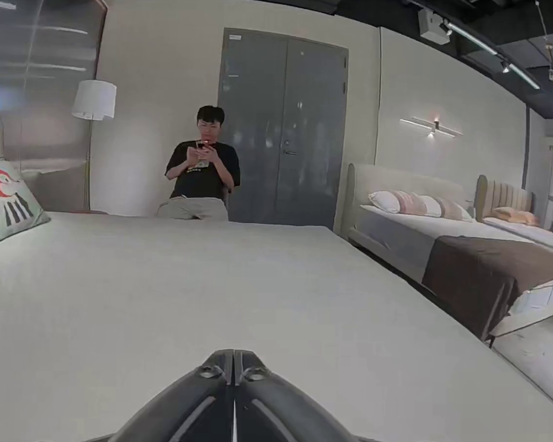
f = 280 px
I want to know how far the point at 97,103 is from the camera.
[A] 5.75 metres
[B] 1.79 metres
[C] 3.21 metres
=> B
Which is farther away in this picture, the point at 272,51 or the point at 14,215?
[A] the point at 272,51
[B] the point at 14,215
=> A
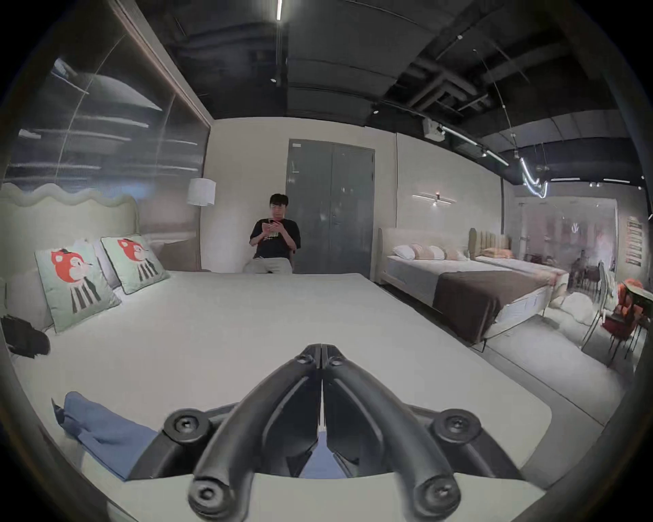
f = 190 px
I want to know how far the point at 418,108 is from the camera.
[A] 1.41 metres
[B] 2.65 metres
=> B
Which is farther away in this picture, the point at 469,405 or the point at 470,140?
[A] the point at 470,140
[B] the point at 469,405
=> A
